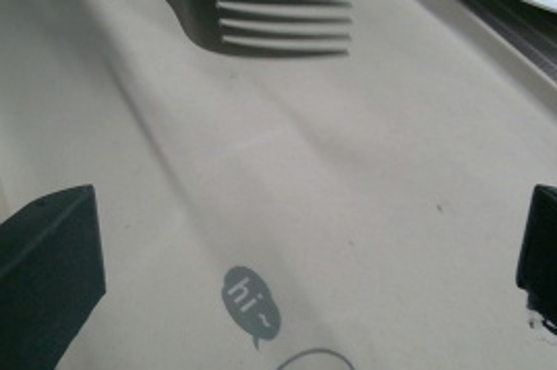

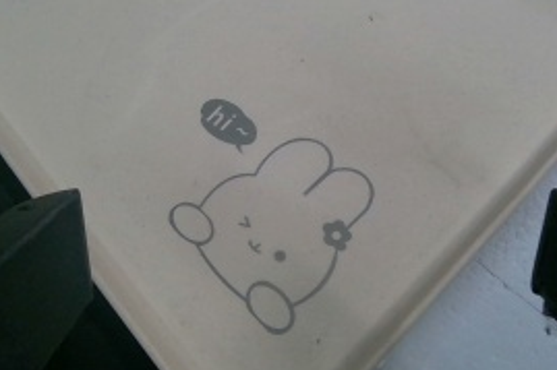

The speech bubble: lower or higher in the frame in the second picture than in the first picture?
higher

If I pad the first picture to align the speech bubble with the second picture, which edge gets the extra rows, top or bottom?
bottom

